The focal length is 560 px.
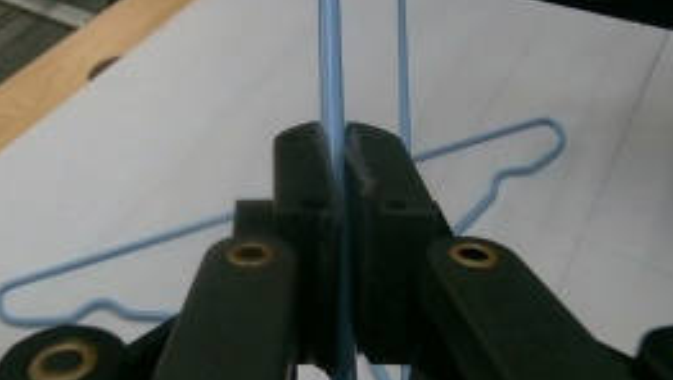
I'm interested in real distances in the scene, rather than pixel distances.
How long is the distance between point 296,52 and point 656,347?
1.452 ft

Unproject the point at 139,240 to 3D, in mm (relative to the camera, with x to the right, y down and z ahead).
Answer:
(-128, 32, 352)

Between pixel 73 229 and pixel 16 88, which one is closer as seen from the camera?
pixel 73 229

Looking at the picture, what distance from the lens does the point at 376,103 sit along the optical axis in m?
0.436

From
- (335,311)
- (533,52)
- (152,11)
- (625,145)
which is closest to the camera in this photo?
(335,311)

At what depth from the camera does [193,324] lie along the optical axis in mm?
64

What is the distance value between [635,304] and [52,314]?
33.7 centimetres

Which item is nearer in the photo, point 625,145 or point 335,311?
point 335,311

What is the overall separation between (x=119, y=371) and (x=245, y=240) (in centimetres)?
2.8

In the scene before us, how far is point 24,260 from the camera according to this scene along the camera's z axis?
0.340 meters

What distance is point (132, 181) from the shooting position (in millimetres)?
386

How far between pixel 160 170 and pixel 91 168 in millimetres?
53

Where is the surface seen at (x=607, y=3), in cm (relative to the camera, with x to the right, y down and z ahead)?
(24.2, -16.7, 53.0)

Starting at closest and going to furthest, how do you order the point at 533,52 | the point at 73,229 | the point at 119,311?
the point at 119,311 < the point at 73,229 < the point at 533,52

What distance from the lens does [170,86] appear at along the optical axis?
45.5 cm

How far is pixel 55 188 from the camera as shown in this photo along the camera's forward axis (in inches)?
14.99

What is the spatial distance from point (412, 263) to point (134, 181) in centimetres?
33.7

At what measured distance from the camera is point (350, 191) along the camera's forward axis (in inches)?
4.02

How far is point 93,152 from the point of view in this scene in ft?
1.328

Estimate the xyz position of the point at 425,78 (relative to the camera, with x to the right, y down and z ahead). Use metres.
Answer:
(0.069, -0.088, 0.456)

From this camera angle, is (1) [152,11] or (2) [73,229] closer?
(2) [73,229]

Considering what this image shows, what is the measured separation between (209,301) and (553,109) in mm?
408

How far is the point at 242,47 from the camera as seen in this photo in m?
0.487
